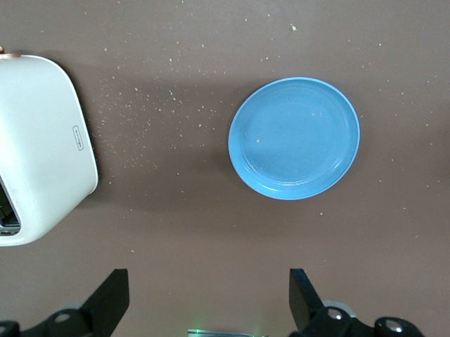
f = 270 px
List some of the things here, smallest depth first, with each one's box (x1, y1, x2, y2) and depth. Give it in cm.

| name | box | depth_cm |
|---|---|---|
| white toaster | [0, 47, 98, 246] | 34.4 |
| blue plate | [229, 77, 360, 200] | 43.1 |

